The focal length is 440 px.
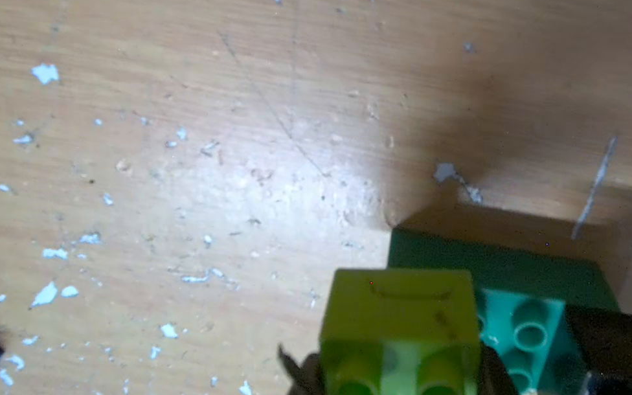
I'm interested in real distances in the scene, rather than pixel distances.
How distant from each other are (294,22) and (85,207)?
92mm

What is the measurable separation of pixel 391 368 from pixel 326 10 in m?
0.077

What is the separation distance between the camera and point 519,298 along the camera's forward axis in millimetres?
111

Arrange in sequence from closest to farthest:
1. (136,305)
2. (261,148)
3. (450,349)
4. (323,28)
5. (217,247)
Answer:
1. (450,349)
2. (323,28)
3. (261,148)
4. (217,247)
5. (136,305)

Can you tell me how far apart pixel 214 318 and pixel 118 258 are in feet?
0.122

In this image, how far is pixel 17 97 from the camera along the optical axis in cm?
14.0

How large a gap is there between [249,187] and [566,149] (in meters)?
0.091

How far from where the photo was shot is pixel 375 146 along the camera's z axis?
0.394 ft

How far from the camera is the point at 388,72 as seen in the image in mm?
109

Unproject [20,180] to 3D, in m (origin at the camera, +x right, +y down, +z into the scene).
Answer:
(-0.091, -0.007, 0.156)

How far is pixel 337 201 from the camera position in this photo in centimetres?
13.2

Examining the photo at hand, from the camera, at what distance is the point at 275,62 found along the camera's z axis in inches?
4.54

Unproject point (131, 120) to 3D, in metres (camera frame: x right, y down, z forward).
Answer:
(-0.052, -0.022, 0.135)

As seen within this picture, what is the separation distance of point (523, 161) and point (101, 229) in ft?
0.442

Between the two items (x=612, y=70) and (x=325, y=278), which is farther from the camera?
(x=325, y=278)

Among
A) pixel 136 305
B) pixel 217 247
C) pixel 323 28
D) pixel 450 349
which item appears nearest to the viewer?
pixel 450 349

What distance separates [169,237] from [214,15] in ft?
0.233

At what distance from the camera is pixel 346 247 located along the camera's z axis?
13.9 cm

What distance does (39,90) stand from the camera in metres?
0.138

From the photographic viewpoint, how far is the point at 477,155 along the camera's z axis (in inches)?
4.48

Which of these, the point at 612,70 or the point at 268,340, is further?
the point at 268,340

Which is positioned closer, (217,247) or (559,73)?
(559,73)

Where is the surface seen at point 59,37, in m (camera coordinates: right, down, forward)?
(-0.069, -0.042, 0.127)
